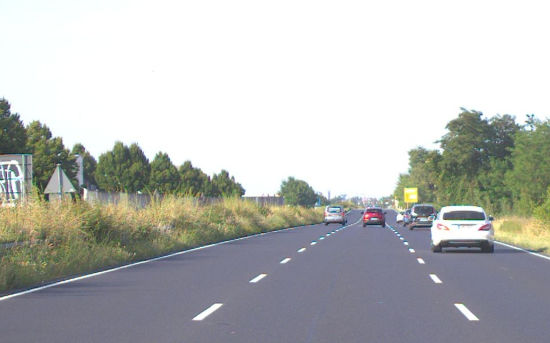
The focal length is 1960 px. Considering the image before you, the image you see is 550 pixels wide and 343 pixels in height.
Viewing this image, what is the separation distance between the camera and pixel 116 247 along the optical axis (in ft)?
157

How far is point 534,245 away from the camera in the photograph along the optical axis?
2521 inches

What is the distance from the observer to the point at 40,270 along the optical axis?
35.6m

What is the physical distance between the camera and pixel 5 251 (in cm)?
3489

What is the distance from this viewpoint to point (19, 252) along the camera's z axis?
38455mm

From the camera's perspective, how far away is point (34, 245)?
40.4m

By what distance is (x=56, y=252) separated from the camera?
134ft

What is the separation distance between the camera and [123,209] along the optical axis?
51.3 meters
